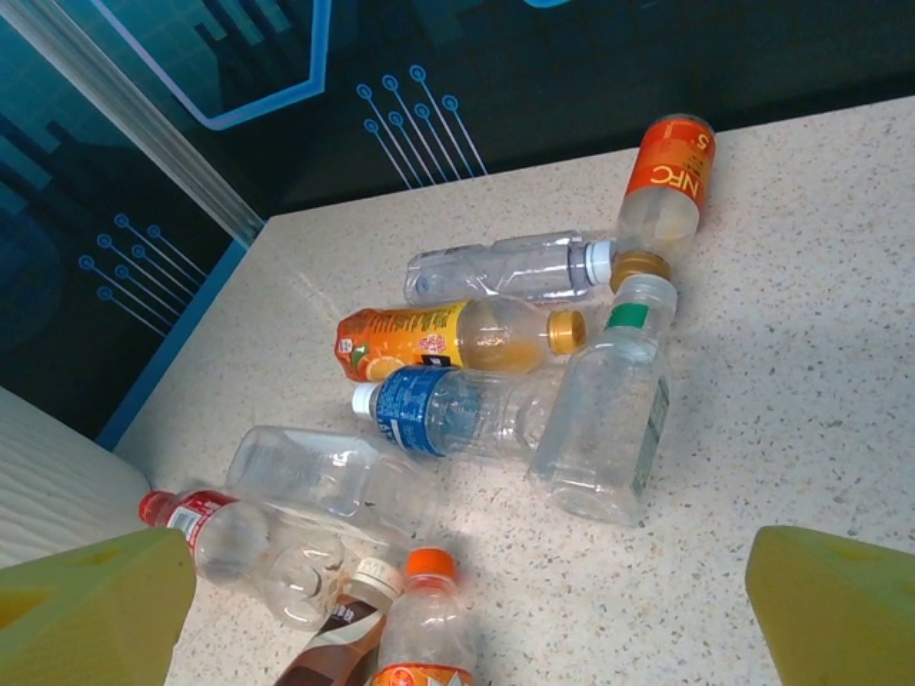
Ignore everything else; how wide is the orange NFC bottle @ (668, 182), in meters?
0.06 m
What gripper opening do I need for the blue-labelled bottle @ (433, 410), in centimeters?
6 cm
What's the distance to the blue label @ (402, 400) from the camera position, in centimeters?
39 cm
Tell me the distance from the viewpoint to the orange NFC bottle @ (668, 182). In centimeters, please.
40 cm
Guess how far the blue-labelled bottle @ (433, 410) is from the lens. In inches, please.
15 in
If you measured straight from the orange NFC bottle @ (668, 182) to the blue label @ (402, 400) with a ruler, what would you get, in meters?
0.25 m
